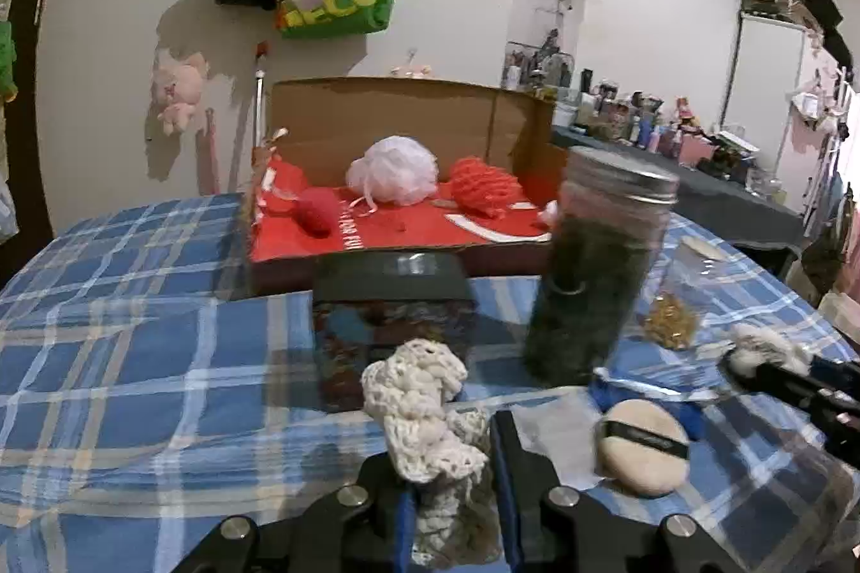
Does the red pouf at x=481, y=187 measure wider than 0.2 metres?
no
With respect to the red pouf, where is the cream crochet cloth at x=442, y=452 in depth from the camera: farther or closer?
closer
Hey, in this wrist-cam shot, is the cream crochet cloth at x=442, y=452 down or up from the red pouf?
down
